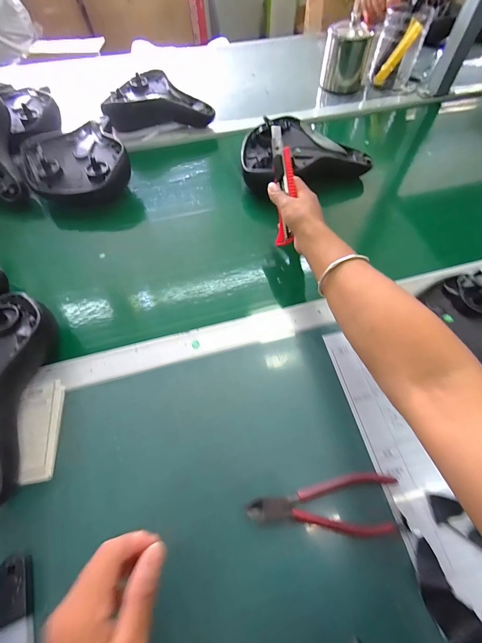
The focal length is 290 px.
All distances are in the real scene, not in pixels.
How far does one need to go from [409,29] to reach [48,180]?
0.91 metres

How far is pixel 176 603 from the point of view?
316mm

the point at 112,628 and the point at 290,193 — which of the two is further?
the point at 290,193

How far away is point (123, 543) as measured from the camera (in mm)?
218

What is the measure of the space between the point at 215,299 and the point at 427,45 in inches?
45.78

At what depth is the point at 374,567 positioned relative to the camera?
1.026ft

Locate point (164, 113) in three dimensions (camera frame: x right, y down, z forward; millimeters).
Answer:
(-176, -481, 661)

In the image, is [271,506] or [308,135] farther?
[308,135]

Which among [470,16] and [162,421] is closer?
[162,421]

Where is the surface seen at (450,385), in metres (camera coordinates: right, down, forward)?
(0.153, 0.047, 0.208)

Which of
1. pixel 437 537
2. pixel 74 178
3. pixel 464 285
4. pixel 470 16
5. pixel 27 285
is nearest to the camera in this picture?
pixel 437 537

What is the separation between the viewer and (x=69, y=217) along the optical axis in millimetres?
583

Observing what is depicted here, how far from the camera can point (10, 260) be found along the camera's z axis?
78.5cm

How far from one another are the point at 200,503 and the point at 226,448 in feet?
0.25

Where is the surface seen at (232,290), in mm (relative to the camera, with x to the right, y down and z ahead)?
(-13, -48, 442)

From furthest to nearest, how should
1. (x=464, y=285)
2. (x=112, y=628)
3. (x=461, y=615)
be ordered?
1. (x=464, y=285)
2. (x=461, y=615)
3. (x=112, y=628)

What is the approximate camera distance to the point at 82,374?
369 millimetres

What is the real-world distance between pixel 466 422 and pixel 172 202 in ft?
1.81

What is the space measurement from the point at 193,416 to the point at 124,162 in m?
0.47

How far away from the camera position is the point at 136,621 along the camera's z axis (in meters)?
0.19

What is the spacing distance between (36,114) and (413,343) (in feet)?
2.83

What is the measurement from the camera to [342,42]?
0.70m

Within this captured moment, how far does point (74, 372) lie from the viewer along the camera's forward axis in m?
0.37
